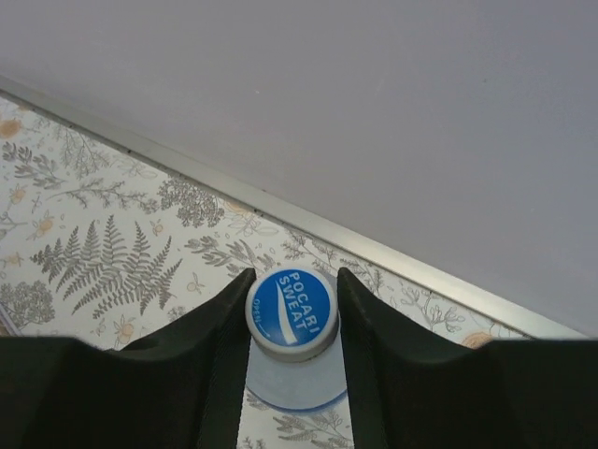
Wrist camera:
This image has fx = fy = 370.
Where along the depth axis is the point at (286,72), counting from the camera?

279 millimeters

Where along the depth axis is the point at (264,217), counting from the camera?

363 millimeters

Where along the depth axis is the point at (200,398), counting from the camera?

66 millimeters

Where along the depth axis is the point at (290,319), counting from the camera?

115 millimeters

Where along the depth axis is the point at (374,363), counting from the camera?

72 millimeters

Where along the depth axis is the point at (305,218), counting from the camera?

359 millimeters

